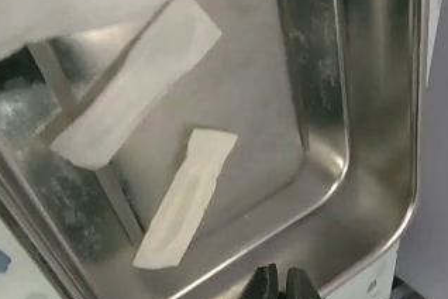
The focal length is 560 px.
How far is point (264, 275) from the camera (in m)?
0.137
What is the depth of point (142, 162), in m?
0.215
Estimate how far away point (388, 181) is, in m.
0.280
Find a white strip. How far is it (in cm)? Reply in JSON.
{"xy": [178, 219], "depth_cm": 23.8}
